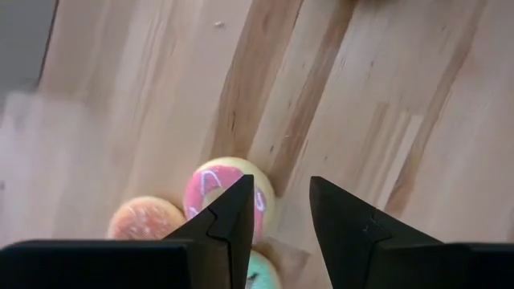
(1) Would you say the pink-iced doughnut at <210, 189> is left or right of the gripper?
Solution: Pretty sure it's left.
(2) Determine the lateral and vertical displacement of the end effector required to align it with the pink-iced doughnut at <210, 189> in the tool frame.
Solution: Move 5.3 cm to the left and 5.8 cm down.
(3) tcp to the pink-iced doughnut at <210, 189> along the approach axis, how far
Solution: 10.8 cm.
